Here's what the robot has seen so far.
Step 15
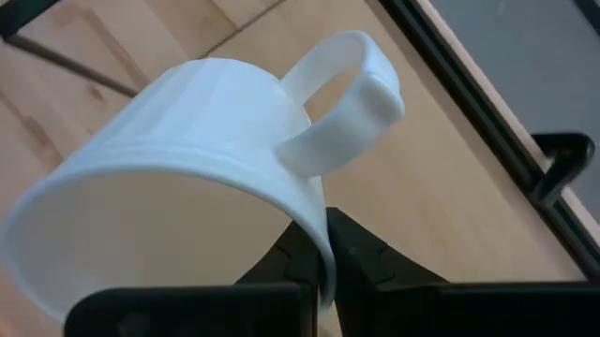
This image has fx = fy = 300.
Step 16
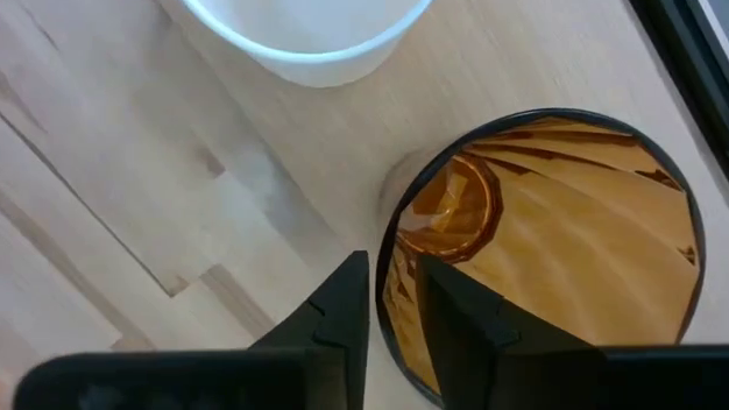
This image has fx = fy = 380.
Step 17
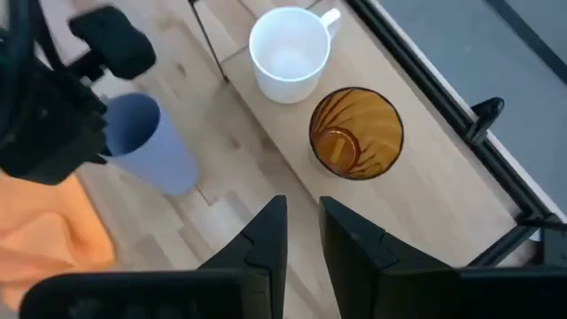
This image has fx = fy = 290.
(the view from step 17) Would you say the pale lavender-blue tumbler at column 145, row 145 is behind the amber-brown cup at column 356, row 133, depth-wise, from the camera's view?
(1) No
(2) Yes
(1)
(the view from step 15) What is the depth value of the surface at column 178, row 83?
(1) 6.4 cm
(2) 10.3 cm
(2)
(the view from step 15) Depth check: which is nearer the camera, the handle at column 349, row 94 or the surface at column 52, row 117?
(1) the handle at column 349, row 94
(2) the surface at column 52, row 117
(1)
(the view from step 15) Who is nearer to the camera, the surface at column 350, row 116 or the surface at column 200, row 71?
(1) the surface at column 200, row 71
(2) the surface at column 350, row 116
(2)
